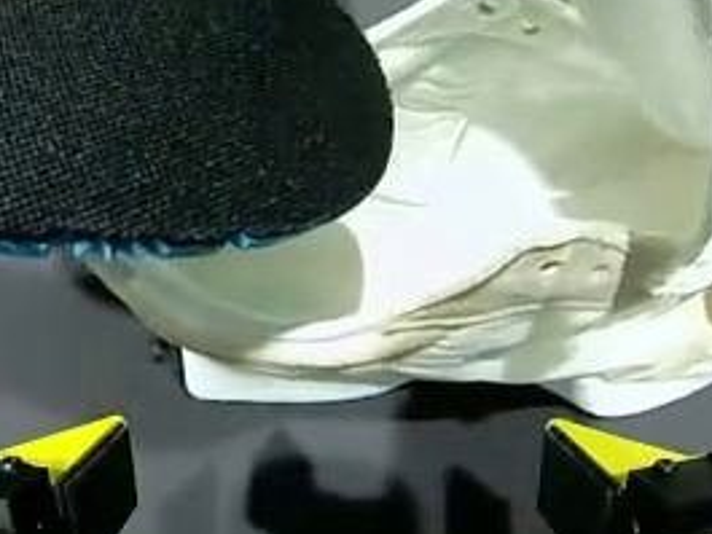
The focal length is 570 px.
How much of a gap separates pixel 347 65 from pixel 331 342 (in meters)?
0.06

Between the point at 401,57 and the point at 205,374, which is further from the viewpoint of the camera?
the point at 205,374

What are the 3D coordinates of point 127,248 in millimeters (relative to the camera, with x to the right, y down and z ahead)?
(-29, -2, 69)

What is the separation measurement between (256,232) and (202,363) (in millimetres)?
132

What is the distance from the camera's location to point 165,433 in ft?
0.69

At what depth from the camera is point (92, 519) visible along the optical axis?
86 mm

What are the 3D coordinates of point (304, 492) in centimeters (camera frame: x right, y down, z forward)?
(-1.9, 8.4, 19.9)

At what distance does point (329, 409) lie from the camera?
208mm

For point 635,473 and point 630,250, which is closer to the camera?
point 635,473

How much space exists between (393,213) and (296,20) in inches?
4.05

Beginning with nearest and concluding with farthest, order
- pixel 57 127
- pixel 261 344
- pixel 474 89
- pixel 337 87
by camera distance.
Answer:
pixel 57 127, pixel 337 87, pixel 261 344, pixel 474 89

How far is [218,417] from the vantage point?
0.693 feet

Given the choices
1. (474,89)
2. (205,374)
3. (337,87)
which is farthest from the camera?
(205,374)

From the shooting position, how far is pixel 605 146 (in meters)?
0.18

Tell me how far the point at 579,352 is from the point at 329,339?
0.07 metres

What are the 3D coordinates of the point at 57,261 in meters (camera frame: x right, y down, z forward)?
(-0.140, -0.001, 0.241)

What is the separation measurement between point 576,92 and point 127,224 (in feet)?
0.49

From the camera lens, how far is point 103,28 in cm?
7.4

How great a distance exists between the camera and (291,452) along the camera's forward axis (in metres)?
0.20

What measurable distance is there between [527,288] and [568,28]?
71 mm

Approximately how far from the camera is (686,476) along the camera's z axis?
0.227 feet

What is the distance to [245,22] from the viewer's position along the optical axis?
0.09 meters

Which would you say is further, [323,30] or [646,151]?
[646,151]
